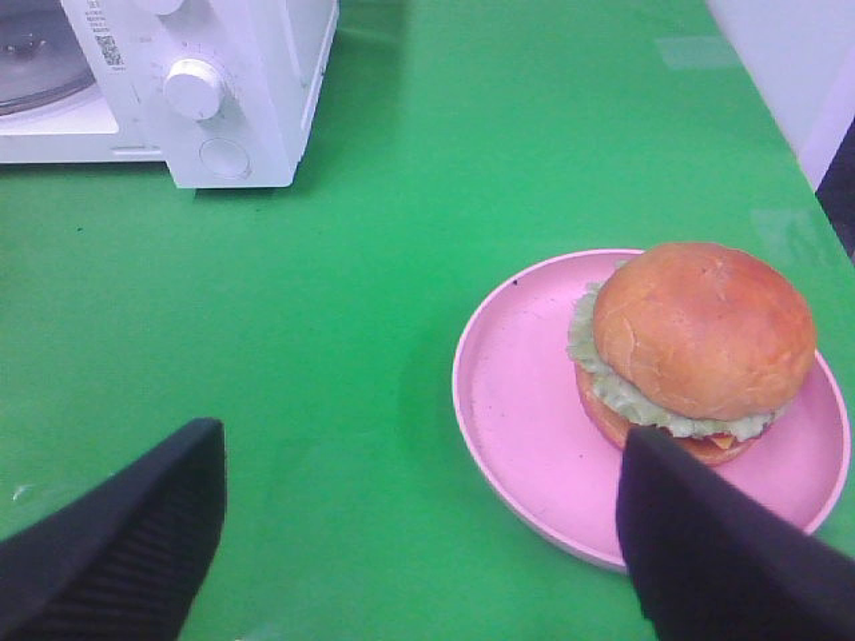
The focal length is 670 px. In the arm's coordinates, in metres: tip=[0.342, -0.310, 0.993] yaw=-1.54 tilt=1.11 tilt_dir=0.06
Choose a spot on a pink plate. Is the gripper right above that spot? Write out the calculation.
Pink plate: pixel (521, 402)
Going straight down, the gripper lands: below the picture
Offset right in the picture ≈ 0.049 m
Offset up in the picture ≈ 0.158 m
Picture right, in the arm's axes = (cos(yaw), sin(yaw)) = (cos(-1.54), sin(-1.54)) = (0.031, -1.000)
Picture up, in the arm's axes = (-sin(yaw), cos(yaw)) = (1.000, 0.031)
Move = offset right × picture right + offset up × picture up = 0.049 × (0.031, -1.000) + 0.158 × (1.000, 0.031) = (0.160, -0.044) m
Target = tip + move = (0.342, -0.310) + (0.160, -0.044) = (0.502, -0.354) m
Distance to move = √(0.160² + (-0.044)²) = 0.166 m
Lined up (within 0.02 m)? 0.166 ≥ 0.02, so no
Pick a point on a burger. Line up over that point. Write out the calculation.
Burger: pixel (695, 350)
Going straight down, the gripper lands: below the picture
Offset right in the picture ≈ 0.116 m
Offset up in the picture ≈ 0.123 m
Picture right, in the arm's axes = (cos(yaw), sin(yaw)) = (cos(-1.54), sin(-1.54)) = (0.031, -1.000)
Picture up, in the arm's axes = (-sin(yaw), cos(yaw)) = (1.000, 0.031)
Move = offset right × picture right + offset up × picture up = 0.116 × (0.031, -1.000) + 0.123 × (1.000, 0.031) = (0.127, -0.112) m
Target = tip + move = (0.342, -0.310) + (0.127, -0.112) = (0.469, -0.422) m
Distance to move = √(0.127² + (-0.112)²) = 0.169 m
Lined up before the move (within 0.02 m)? 0.169 ≥ 0.02, so no
